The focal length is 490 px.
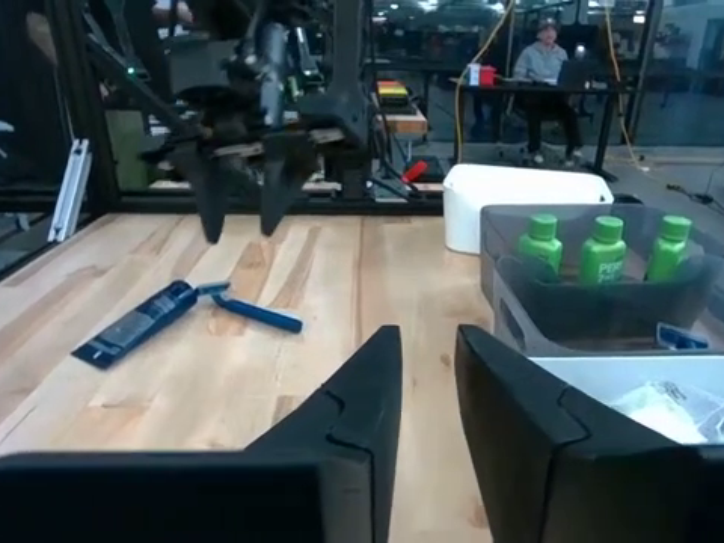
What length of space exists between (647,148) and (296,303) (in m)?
4.758

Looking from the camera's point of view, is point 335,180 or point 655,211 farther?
point 335,180

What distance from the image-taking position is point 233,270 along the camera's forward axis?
55.5 cm

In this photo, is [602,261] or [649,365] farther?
[602,261]

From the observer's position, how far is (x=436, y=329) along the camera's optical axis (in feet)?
1.453

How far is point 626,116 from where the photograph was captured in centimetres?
418.4

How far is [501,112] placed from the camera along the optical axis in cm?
393.8

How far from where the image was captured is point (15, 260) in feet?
1.871

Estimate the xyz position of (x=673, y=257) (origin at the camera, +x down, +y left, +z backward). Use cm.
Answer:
(-1.2, -26.6, -40.1)

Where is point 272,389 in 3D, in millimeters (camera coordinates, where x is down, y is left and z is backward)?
(87, 66, -367)

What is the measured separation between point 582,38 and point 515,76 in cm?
63.8

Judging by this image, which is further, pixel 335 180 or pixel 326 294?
pixel 335 180

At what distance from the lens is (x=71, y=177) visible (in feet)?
2.213

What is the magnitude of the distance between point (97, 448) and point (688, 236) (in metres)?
0.474

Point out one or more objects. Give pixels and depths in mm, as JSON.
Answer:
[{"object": "loose blue razor", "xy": [255, 311], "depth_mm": 458}]

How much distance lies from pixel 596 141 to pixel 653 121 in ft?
1.774

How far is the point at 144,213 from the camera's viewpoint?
73.7 centimetres

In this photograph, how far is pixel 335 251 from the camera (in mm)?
607
